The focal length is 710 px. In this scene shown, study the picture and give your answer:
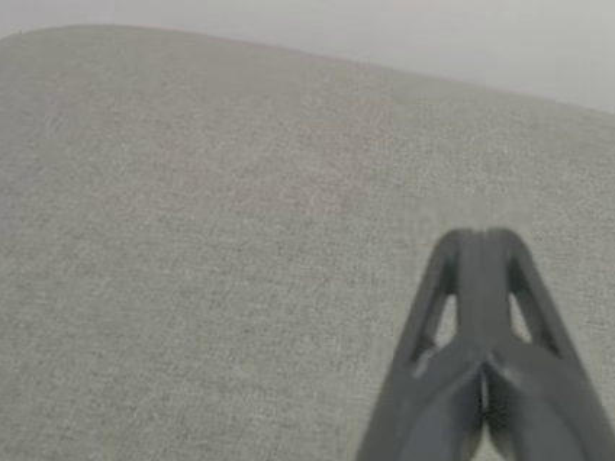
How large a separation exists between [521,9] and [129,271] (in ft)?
1.447

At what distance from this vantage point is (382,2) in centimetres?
62.0

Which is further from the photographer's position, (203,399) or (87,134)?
(87,134)

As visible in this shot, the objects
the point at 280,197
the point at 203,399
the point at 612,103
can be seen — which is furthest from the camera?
the point at 612,103

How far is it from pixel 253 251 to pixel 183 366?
62 millimetres

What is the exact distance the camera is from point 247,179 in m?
0.354

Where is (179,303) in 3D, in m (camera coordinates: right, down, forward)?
(-0.046, 0.026, 0.288)

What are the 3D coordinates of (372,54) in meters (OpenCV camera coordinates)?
(0.057, -0.162, 0.650)

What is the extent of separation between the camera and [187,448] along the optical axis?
0.242m

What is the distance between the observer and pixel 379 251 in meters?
0.311

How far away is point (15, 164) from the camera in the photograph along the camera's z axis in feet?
1.204

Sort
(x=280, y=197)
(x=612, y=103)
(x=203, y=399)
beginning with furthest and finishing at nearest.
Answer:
(x=612, y=103) → (x=280, y=197) → (x=203, y=399)

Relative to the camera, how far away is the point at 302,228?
0.324 metres

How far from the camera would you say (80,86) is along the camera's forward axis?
43.8 cm

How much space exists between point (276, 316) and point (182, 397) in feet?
0.147

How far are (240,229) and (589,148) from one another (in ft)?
0.688

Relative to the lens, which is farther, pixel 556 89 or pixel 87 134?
pixel 556 89

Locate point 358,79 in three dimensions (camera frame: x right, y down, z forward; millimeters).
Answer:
(32, -99, 464)

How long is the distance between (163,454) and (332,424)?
51 mm

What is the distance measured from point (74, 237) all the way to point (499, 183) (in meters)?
0.195

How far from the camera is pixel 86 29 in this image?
53.8 centimetres

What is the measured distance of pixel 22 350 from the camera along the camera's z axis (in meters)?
0.272
